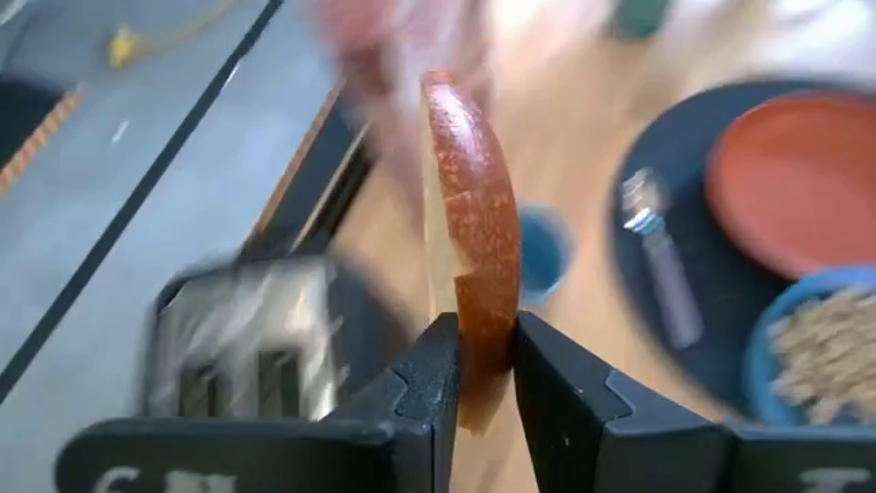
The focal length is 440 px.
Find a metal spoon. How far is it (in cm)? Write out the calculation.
Position in the image: (643, 193)
Edge pixels: (635, 172), (683, 347)
Apparent size = √((683 - 635)² + (347 - 172)²) = 181 px
Physical size ≈ 17.3 cm
Distance from the camera = focal length × physical size / apparent size = 440 × 17.3 / 181 = 42.1 cm
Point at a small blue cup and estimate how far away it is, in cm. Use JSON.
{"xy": [545, 247], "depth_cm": 36.3}
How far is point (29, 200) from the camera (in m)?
1.674
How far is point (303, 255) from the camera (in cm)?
25.6
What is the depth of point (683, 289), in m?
0.393
